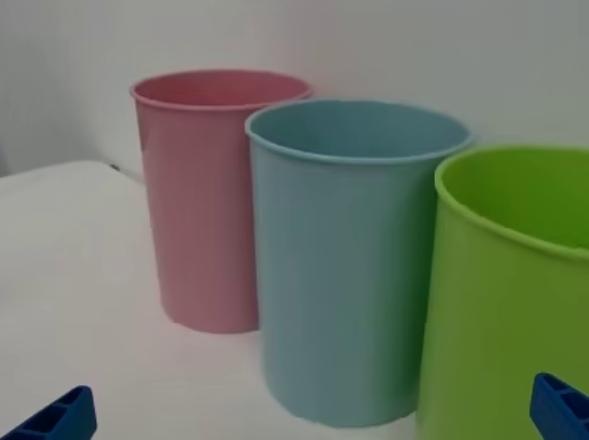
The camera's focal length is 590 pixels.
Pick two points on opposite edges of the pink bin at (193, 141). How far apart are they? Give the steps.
Actual size: about 25.7 cm
Edge pixels: (169, 316), (225, 70)
Size in the image = sqrt((225 - 169)^2 + (316 - 70)^2) = 252 px
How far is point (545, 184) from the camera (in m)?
0.389
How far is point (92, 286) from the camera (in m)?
0.634
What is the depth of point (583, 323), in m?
0.264
